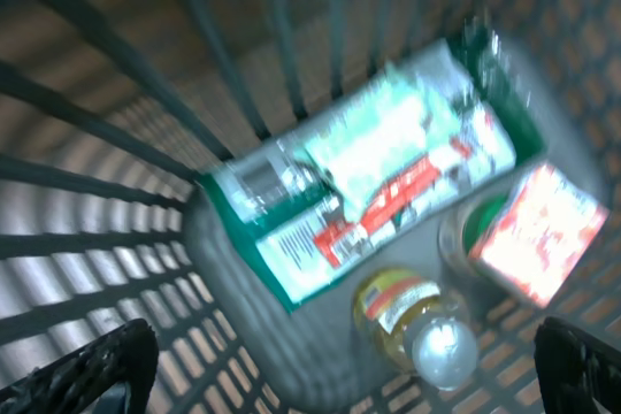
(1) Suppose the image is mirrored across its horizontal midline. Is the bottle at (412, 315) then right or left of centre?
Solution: right
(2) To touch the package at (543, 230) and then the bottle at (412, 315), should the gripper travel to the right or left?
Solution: left
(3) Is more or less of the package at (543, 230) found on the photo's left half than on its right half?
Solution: less
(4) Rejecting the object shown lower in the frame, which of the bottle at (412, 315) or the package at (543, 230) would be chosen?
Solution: the package
